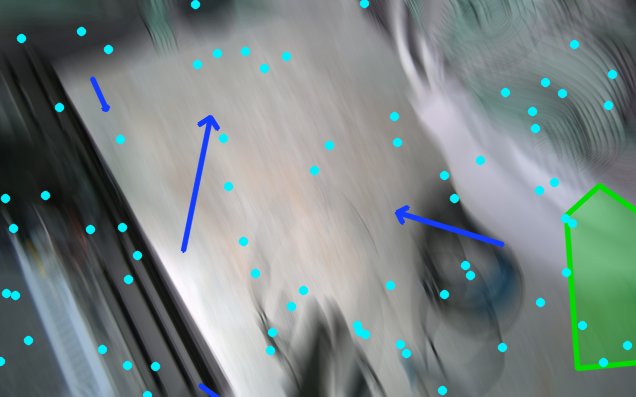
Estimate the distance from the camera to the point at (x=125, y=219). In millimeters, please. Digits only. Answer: 376
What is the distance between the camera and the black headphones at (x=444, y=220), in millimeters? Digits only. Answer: 380
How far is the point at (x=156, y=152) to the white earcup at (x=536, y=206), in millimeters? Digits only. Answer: 523
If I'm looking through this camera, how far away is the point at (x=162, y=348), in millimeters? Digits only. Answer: 323
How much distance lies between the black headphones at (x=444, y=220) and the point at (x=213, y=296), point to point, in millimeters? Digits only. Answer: 396
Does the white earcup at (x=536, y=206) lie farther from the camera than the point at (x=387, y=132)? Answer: no
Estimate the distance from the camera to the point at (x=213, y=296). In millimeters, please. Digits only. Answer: 356
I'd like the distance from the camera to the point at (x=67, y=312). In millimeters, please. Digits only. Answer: 316
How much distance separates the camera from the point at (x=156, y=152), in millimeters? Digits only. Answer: 415
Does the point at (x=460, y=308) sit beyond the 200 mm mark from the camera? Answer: yes
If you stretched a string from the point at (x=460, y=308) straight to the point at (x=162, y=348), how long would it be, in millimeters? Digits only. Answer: 496
